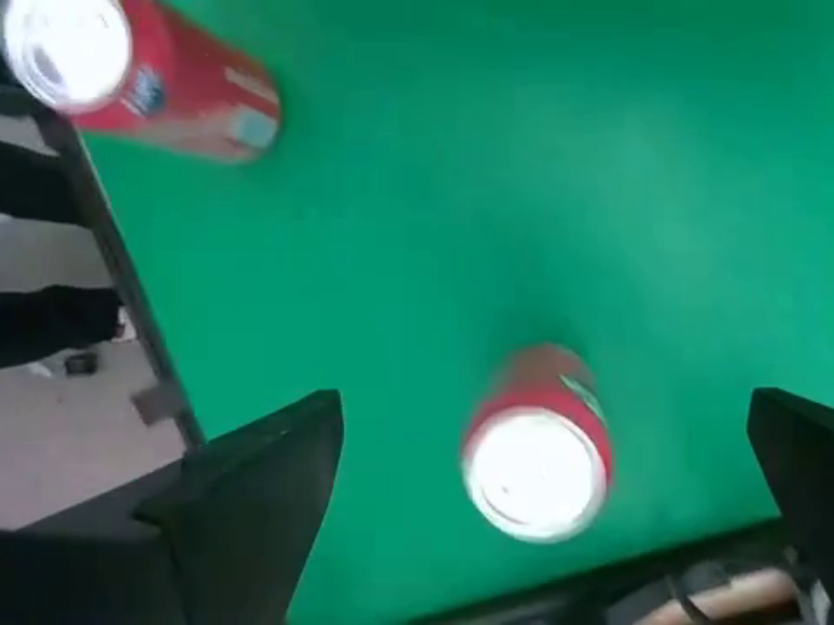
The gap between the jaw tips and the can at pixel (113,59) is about 9.1 inches.
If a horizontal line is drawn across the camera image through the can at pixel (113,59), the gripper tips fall below it.
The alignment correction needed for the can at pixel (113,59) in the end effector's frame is 6.4 inches to the left and 2.9 inches up.
